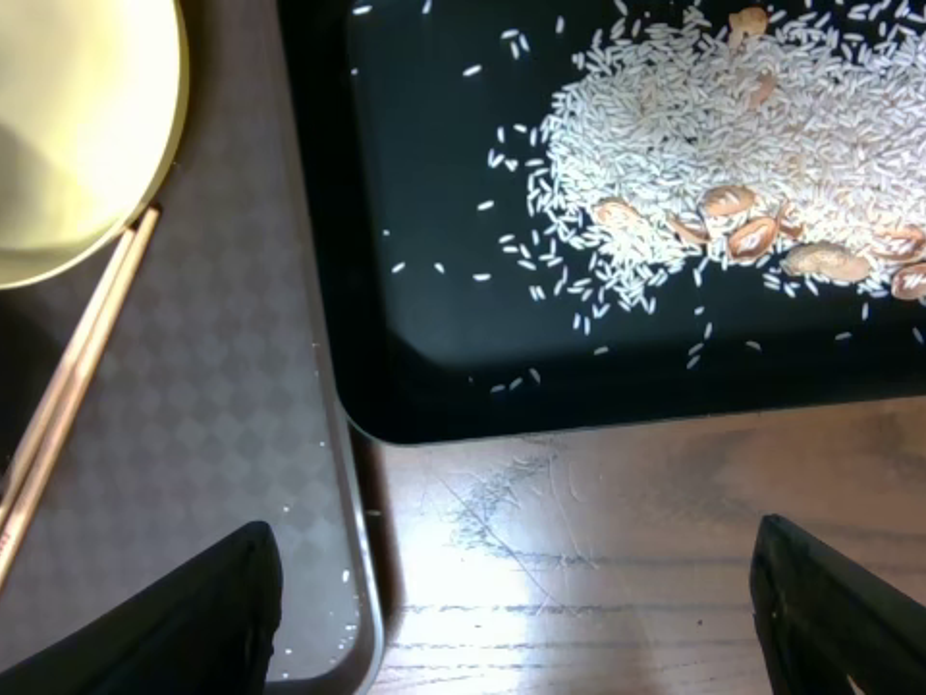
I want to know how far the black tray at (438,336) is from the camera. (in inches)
10 inches

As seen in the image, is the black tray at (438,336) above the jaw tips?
yes

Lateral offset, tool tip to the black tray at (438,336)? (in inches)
1 inch to the left

